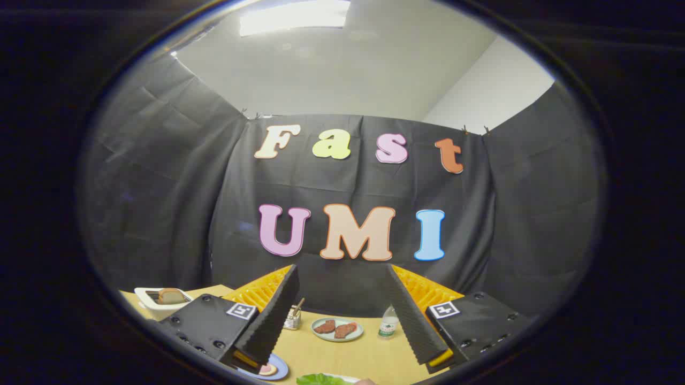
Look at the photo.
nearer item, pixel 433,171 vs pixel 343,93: pixel 433,171
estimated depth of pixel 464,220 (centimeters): 83
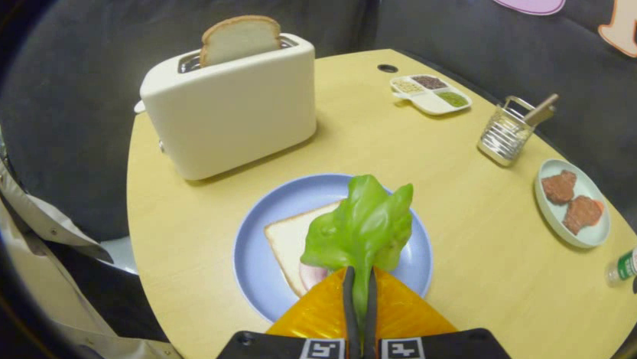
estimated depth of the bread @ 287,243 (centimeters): 26
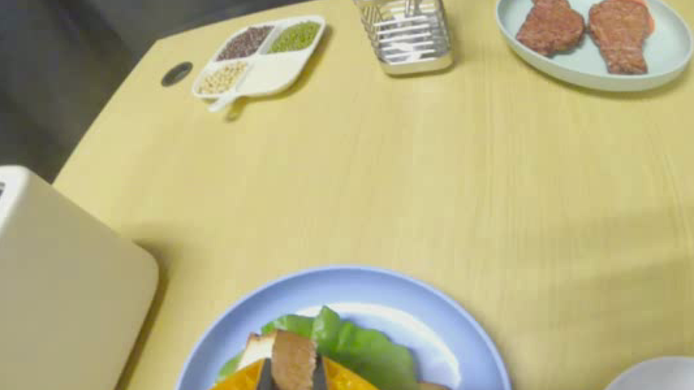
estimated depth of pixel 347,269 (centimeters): 27
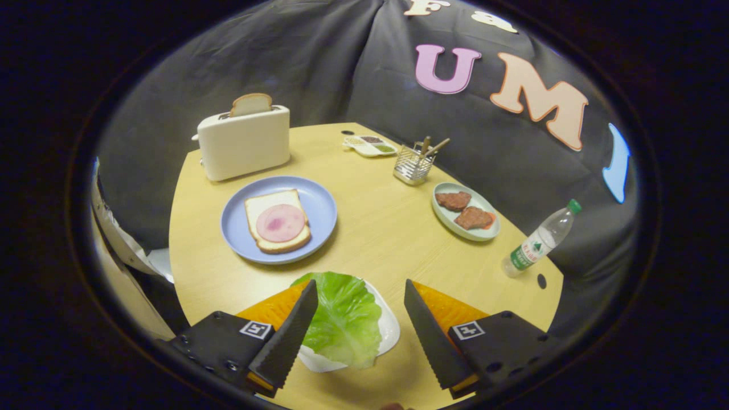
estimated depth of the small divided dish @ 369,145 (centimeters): 61
